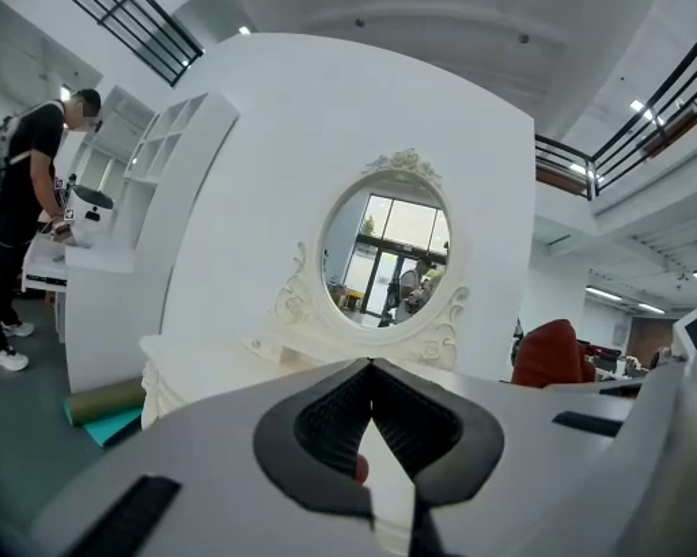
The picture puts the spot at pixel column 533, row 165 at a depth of 0.551 meters.
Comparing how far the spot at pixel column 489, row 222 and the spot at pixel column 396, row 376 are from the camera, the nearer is the spot at pixel column 396, row 376.
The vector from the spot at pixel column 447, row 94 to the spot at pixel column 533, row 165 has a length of 0.498 meters.
